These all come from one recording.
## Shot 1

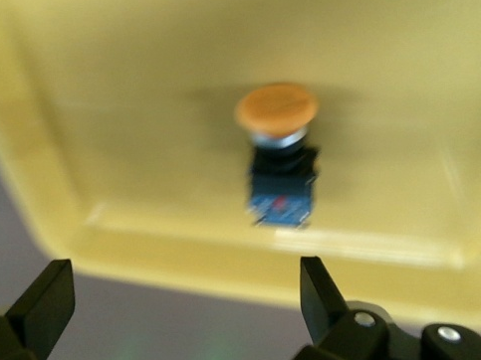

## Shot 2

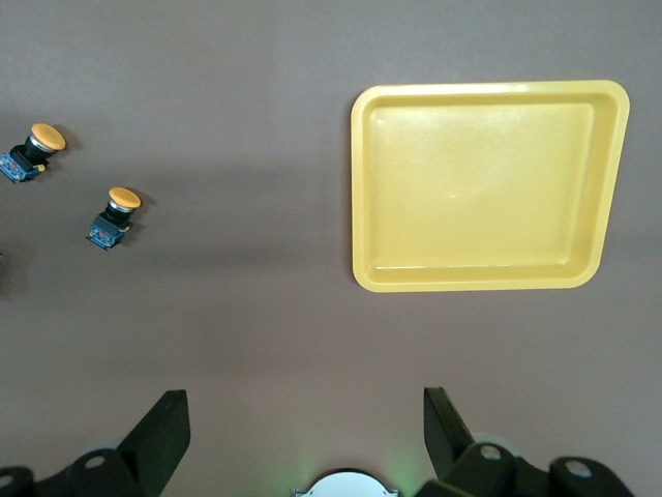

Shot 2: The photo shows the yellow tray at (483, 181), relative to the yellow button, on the right.
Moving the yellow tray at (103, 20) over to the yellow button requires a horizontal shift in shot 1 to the right.
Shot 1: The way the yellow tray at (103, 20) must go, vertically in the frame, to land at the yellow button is down.
